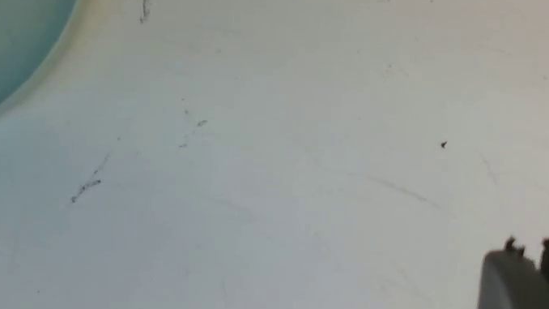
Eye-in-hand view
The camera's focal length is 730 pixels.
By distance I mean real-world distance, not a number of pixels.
The distance of point column 542, row 68 from point column 316, row 149 is about 10 cm.
Point column 244, row 6 sits 34 cm from the camera.
The camera depth at point column 98, row 159 is 34 cm.
The z-distance from the camera to point column 264, row 19 is 34 cm.
The distance from point column 244, row 6 to point column 98, row 159 is 10 cm.
From where the picture was taken, point column 316, row 149 is about 32 cm away.
